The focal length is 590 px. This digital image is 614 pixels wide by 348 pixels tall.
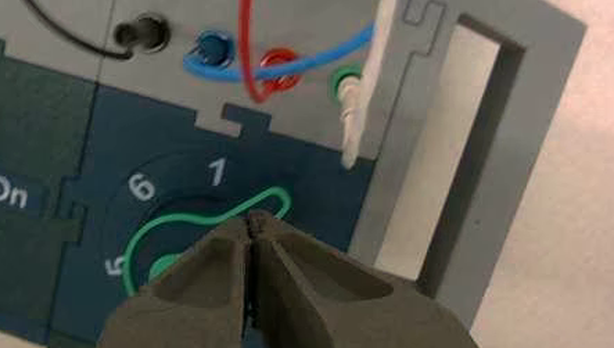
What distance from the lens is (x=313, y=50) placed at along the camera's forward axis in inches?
7.50

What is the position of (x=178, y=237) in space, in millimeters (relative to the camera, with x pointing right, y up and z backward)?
(-46, -23, -208)

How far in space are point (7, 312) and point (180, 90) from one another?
11.5cm

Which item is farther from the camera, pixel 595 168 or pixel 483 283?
pixel 595 168

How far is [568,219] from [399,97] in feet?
0.468

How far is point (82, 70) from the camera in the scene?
0.641 ft

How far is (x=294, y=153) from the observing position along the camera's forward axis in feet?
0.656

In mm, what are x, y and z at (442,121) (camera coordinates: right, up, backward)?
(62, 25, -286)

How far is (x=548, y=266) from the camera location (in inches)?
11.88

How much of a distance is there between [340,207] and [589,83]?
14.5cm

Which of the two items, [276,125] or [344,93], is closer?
[344,93]

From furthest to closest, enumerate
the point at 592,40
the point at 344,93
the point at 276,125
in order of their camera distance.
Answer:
1. the point at 592,40
2. the point at 276,125
3. the point at 344,93

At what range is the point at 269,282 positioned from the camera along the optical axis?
4.59 inches

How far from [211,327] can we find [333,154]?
124mm

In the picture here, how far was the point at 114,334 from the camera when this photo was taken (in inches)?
2.95

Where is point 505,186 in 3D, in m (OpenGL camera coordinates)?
(0.062, -0.003, -0.200)

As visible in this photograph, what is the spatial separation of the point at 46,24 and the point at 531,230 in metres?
0.234

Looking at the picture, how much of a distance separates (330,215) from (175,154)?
57mm

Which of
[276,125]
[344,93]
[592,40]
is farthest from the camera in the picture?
[592,40]

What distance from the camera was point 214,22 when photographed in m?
0.190

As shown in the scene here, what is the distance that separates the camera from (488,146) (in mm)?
198

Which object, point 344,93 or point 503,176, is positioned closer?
point 344,93

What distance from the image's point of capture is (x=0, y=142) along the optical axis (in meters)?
0.203
